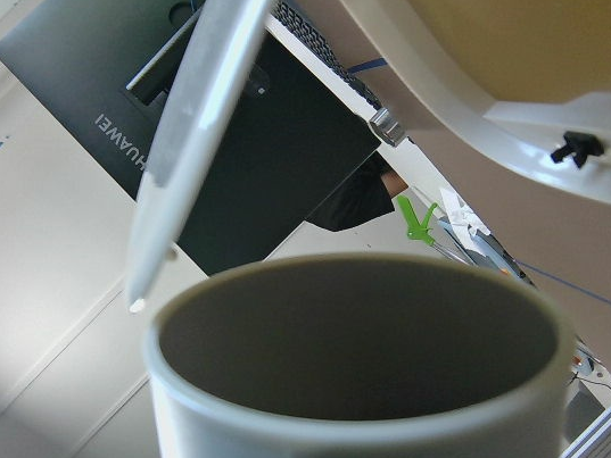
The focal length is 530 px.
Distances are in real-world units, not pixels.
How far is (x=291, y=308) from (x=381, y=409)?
0.040 metres

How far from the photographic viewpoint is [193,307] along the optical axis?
12.8 cm

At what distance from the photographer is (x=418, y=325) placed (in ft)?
0.474

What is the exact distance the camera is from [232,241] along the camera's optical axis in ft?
2.513

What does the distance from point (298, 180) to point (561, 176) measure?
0.620m

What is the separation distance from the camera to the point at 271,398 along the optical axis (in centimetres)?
14.6

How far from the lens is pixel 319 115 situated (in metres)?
0.784

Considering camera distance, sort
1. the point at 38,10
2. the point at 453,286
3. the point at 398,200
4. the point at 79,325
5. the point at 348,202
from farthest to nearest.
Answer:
the point at 79,325 > the point at 348,202 > the point at 398,200 > the point at 38,10 > the point at 453,286

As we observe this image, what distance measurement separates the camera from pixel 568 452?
933 mm

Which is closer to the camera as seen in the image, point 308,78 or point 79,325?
point 308,78

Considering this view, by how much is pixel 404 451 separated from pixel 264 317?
0.073 m

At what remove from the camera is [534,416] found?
8.8 cm

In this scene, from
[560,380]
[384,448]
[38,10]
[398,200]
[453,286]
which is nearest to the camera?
[384,448]

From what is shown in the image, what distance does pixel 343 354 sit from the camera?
5.93 inches

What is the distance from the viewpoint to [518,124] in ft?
0.575

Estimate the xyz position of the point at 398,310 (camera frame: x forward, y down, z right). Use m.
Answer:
(0.146, 0.023, 0.026)

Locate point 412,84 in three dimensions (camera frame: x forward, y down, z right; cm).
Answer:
(19.6, -5.4, 4.0)

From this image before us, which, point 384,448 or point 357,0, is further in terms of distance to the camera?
point 357,0

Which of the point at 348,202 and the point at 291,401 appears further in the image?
the point at 348,202

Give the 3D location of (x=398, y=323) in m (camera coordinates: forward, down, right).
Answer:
(0.147, 0.027, 0.026)

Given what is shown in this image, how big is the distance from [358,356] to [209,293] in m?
0.048

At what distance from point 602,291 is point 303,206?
0.407m
